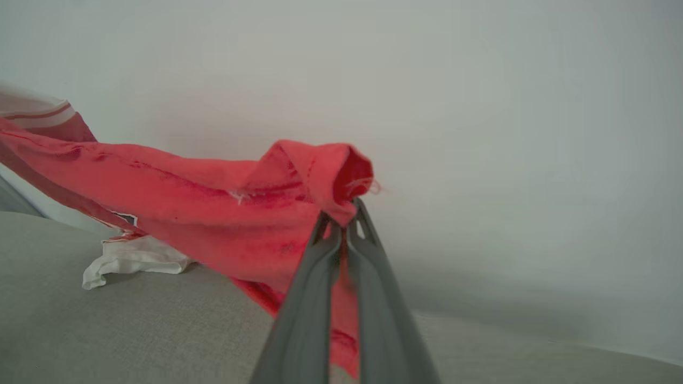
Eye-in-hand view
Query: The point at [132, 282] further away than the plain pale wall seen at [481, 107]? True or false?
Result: True.
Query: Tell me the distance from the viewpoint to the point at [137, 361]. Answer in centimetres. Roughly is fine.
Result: 22 cm.
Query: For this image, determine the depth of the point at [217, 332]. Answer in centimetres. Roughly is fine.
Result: 24 cm.
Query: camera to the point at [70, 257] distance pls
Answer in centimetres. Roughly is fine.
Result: 32 cm.
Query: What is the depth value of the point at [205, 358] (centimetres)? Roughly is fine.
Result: 22 cm.
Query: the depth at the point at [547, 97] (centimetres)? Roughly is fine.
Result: 23 cm.
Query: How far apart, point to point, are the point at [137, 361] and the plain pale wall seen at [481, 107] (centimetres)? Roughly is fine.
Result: 39 cm.
